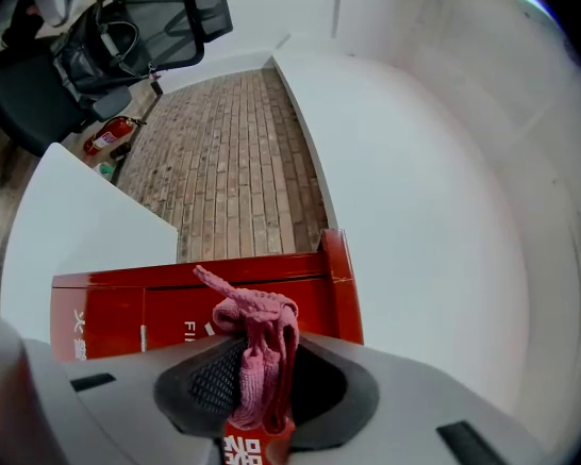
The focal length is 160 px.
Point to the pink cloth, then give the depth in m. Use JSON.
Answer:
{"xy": [254, 349], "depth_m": 0.074}

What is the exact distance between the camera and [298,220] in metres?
0.72

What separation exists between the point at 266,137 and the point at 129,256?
3.082 feet

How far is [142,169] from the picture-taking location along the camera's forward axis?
83.0cm

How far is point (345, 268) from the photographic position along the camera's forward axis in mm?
141

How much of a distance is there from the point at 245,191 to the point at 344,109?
0.80m

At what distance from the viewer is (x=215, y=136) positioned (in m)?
0.92

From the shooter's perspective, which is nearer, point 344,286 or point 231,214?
point 344,286

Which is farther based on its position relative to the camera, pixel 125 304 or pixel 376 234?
pixel 376 234

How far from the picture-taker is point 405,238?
57.6cm

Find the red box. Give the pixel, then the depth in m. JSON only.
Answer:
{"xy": [187, 297], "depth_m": 0.129}

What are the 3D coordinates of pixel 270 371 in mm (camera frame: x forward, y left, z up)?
(69, 9, -77)

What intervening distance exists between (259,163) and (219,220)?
38.5cm

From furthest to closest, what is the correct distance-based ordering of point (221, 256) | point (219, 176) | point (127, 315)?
point (219, 176) > point (221, 256) > point (127, 315)

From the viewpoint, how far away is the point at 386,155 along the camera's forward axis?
73.8 cm

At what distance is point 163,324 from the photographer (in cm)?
11.5

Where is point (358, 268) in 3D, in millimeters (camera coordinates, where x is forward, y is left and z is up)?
(522, -230, -118)

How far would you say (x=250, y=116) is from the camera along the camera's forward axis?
101.6 centimetres

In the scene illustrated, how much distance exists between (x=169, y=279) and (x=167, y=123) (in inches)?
63.75
